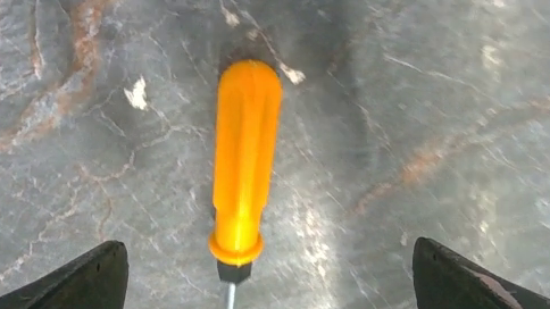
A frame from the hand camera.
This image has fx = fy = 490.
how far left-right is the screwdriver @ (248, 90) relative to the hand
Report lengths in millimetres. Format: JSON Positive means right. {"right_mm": -5}
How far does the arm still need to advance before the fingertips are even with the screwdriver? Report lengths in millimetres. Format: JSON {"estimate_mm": 25}
